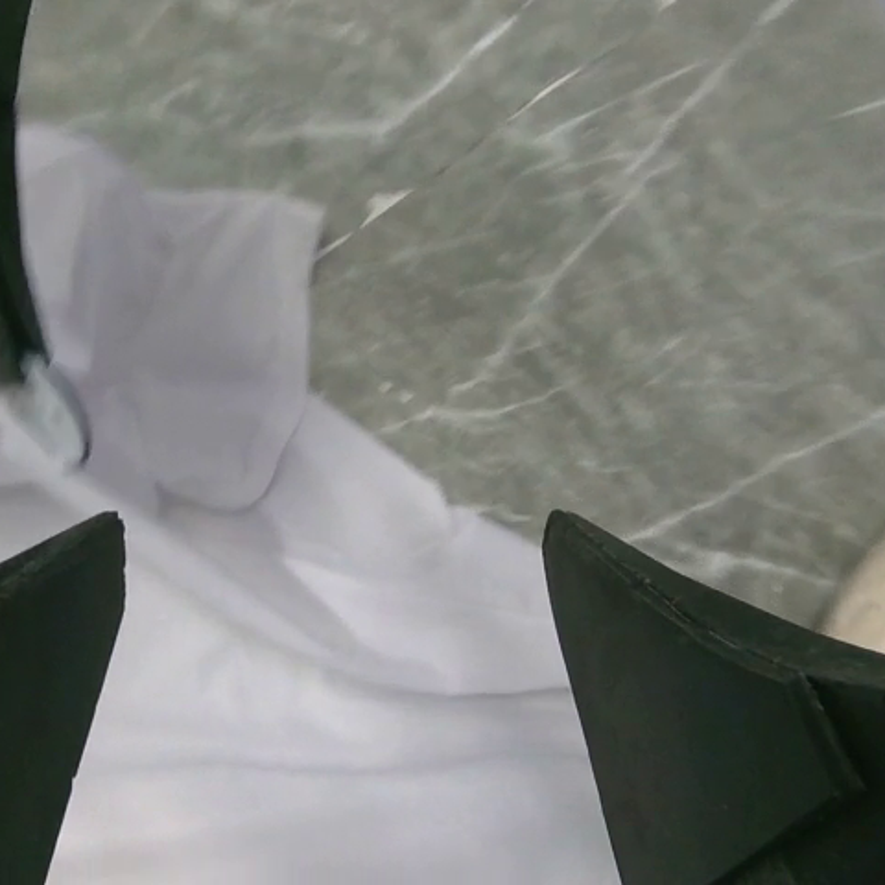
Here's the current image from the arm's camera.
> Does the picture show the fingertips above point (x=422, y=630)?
yes
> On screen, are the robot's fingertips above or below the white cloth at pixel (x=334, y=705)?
above
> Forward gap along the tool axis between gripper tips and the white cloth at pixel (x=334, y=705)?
2.9 centimetres
